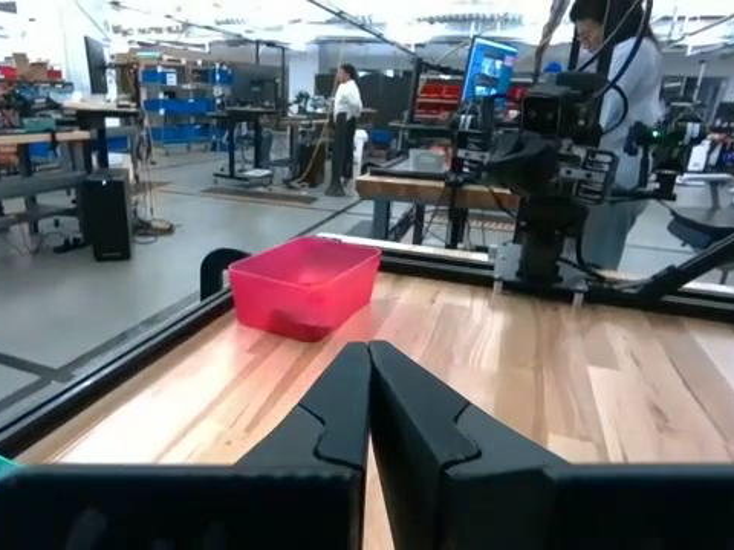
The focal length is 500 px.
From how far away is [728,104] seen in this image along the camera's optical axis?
14.057 feet

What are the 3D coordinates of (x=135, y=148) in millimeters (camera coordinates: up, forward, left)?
(1247, 4713, 2288)

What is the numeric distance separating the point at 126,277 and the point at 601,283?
9.930 ft

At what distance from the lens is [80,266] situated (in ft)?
10.606

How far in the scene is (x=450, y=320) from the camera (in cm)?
63.1

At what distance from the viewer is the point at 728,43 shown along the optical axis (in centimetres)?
420.3

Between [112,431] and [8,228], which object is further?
[8,228]

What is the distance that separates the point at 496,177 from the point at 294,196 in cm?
499.1

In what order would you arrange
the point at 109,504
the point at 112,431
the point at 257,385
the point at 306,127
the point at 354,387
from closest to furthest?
the point at 109,504 < the point at 354,387 < the point at 112,431 < the point at 257,385 < the point at 306,127

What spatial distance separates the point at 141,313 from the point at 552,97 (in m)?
2.491

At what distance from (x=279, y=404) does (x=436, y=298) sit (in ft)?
1.090

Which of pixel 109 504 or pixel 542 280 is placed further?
pixel 542 280

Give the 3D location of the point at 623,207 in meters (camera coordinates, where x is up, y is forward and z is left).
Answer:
(0.227, 1.726, -0.851)

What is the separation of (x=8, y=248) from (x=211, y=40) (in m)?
2.927

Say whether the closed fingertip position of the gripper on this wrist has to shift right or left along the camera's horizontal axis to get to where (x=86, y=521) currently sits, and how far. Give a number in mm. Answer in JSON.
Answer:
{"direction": "left", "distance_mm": 21}

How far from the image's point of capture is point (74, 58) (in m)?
4.207

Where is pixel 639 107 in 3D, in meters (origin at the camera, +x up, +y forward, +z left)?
(0.526, 1.625, -0.852)

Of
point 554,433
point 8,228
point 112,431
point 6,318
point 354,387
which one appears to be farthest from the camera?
point 8,228

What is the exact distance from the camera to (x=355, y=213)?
4691mm

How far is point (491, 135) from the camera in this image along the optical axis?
604mm

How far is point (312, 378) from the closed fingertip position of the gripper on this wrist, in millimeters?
376

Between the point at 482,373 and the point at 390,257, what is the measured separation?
343 millimetres

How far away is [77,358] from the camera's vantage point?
208.6 centimetres

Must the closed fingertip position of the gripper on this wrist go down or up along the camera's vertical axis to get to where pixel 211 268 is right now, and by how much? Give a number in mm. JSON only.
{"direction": "up", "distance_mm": 30}

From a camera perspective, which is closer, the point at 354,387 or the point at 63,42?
the point at 354,387

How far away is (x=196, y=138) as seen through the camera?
574.0cm

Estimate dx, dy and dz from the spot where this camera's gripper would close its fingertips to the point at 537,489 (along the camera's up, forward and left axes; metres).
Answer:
(0.003, -0.069, -0.013)
